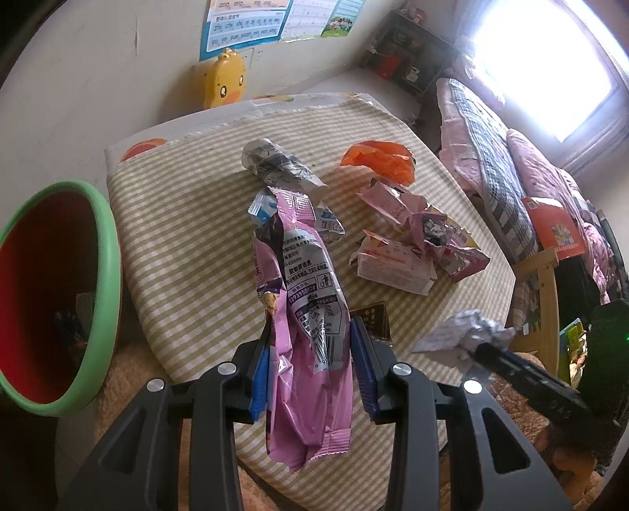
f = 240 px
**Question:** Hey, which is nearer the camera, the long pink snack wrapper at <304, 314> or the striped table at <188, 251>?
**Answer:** The long pink snack wrapper

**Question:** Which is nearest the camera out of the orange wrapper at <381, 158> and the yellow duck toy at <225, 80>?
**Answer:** The orange wrapper

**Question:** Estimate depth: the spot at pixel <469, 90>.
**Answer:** 1159 millimeters

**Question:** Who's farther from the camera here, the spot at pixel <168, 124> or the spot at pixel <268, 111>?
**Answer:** The spot at pixel <268, 111>

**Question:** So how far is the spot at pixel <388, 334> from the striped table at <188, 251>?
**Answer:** 207 millimeters

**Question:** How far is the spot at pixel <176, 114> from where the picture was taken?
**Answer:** 489 millimeters

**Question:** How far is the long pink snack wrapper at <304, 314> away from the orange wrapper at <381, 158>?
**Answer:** 226 millimeters

